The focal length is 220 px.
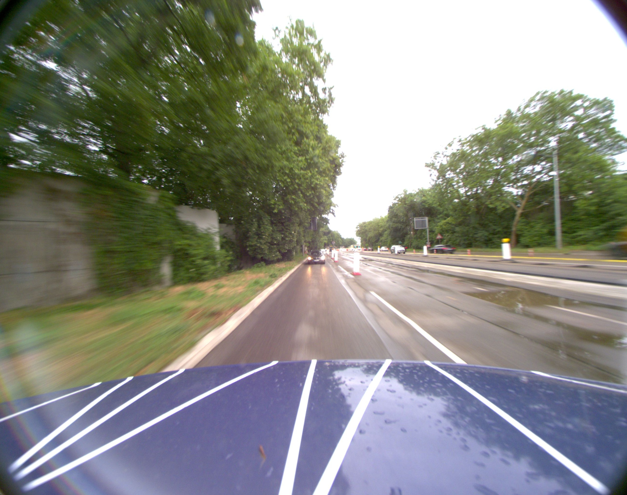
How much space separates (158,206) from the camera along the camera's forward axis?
29.9 feet

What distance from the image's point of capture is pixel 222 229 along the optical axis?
797 inches

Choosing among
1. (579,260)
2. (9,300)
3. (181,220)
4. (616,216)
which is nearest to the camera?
(9,300)

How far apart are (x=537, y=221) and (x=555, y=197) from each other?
14.5 ft

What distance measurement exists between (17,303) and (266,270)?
36.4 ft

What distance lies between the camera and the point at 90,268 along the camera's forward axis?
7099 mm

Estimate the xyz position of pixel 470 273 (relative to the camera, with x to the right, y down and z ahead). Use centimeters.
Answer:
(860, 129, 1212)

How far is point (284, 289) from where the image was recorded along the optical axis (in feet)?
30.4

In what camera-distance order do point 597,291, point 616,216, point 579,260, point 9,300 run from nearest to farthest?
1. point 9,300
2. point 597,291
3. point 579,260
4. point 616,216

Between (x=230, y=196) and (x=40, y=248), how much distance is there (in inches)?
251

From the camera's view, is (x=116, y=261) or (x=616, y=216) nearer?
(x=116, y=261)

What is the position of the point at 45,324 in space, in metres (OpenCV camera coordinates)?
(-6.03, 1.68, 4.94)

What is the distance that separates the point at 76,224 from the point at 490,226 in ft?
139

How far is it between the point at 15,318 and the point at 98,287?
1985 millimetres

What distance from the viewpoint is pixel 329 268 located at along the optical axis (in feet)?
61.4

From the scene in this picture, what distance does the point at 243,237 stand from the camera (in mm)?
19077

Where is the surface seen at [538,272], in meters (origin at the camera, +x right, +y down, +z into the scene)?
(10.71, 1.06, 10.55)

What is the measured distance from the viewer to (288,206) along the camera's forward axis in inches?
805

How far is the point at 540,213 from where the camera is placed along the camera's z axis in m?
26.6

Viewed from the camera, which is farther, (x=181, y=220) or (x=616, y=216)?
(x=616, y=216)

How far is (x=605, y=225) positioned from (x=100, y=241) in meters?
35.1

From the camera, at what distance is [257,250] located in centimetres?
1862

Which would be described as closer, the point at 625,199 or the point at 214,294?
the point at 214,294
